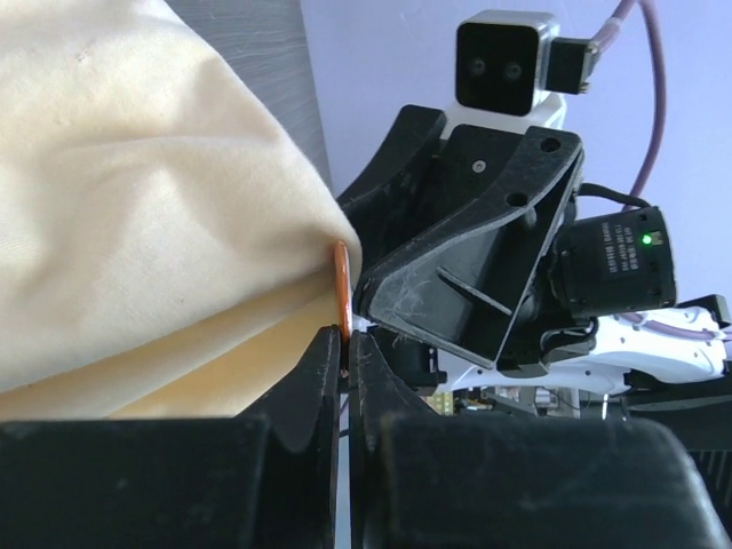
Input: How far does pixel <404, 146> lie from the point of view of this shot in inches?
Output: 8.8 inches
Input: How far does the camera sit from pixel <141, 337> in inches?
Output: 6.2 inches
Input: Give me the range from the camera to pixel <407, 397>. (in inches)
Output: 3.5 inches
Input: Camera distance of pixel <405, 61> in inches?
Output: 26.6 inches
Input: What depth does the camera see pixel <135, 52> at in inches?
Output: 6.4 inches
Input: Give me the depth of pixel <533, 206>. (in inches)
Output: 7.9 inches
